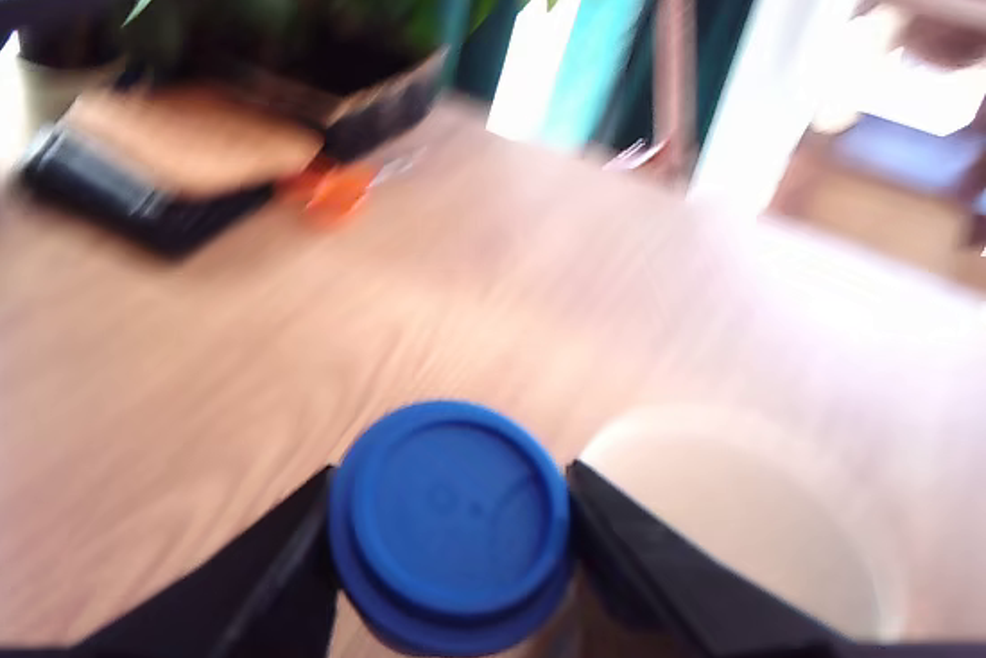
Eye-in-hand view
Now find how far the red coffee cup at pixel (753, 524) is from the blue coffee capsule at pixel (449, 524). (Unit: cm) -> 17 cm
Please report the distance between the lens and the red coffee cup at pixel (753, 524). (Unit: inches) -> 10 in
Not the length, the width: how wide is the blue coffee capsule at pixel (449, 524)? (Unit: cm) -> 3 cm
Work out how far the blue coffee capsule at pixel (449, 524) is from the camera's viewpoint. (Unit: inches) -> 4 in
